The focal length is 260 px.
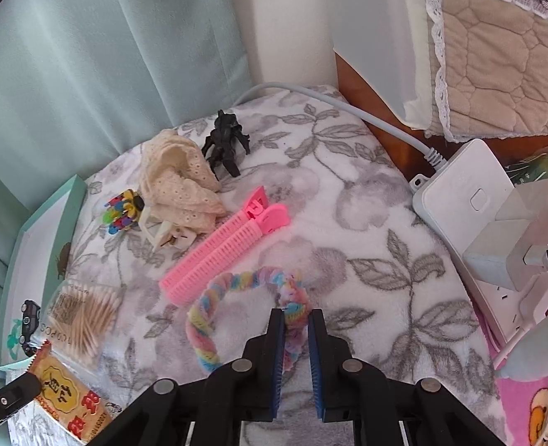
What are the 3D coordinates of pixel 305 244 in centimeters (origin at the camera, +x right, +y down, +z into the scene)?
(2.3, 1.6, 18.3)

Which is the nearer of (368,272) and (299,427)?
(299,427)

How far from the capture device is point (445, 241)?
0.512 ft

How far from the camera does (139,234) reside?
0.790ft

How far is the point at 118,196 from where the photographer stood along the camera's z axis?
23.9 centimetres

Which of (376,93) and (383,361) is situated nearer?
(383,361)

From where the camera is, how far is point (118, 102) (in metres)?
0.283

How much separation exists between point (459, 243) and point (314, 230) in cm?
11.2

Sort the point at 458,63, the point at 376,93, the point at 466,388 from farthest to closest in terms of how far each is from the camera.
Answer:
the point at 376,93 > the point at 458,63 > the point at 466,388

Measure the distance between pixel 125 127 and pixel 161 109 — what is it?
0.065 m

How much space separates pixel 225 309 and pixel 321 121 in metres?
0.217

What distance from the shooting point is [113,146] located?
1.118 ft

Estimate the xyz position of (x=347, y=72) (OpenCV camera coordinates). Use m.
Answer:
(0.084, -0.185, 0.263)

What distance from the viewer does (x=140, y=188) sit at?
16.8cm

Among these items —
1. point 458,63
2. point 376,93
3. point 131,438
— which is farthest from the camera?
point 376,93

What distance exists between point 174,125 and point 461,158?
14.25 inches

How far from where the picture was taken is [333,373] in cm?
7.2

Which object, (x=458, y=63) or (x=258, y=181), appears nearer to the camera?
(x=458, y=63)

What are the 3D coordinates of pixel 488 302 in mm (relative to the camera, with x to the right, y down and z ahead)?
(171, 59, 143)

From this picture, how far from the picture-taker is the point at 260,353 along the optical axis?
0.284 ft

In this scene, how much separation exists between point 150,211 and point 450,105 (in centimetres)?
23.6

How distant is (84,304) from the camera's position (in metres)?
0.195

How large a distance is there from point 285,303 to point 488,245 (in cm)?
14.1
